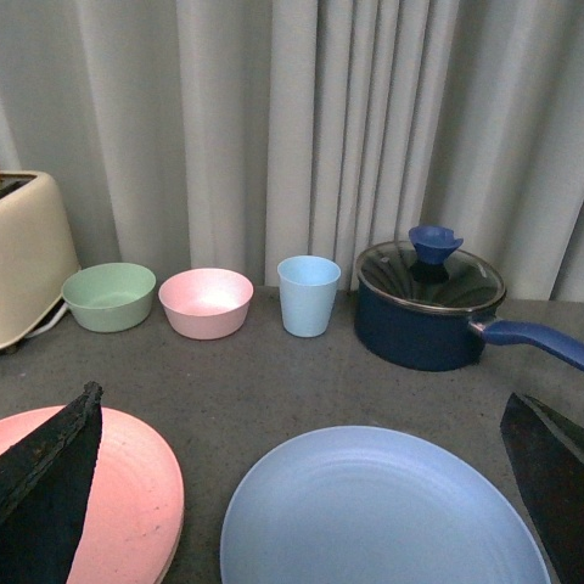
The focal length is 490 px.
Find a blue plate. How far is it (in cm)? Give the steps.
Pixel: (348, 504)
Edges: (230, 504), (509, 504)
Size in pixels = 509 − 230 = 279 px
Physical size ≈ 21.3 cm
Distance from the camera = focal length × physical size / size in pixels = 490 × 21.3 / 279 = 37.4 cm
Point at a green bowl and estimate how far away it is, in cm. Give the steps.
Pixel: (107, 297)
Edges: (63, 297), (152, 297)
Size in pixels = 152 − 63 = 89 px
Physical size ≈ 10.9 cm
Distance from the camera = focal length × physical size / size in pixels = 490 × 10.9 / 89 = 60.0 cm
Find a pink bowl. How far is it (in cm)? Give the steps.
Pixel: (205, 301)
Edges: (162, 304), (248, 304)
Size in pixels = 248 − 162 = 86 px
Physical size ≈ 11.1 cm
Distance from the camera = focal length × physical size / size in pixels = 490 × 11.1 / 86 = 63.2 cm
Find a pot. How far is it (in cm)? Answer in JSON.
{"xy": [430, 297], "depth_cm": 51.9}
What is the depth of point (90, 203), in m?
0.698
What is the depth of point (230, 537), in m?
0.341
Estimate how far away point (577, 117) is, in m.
0.574
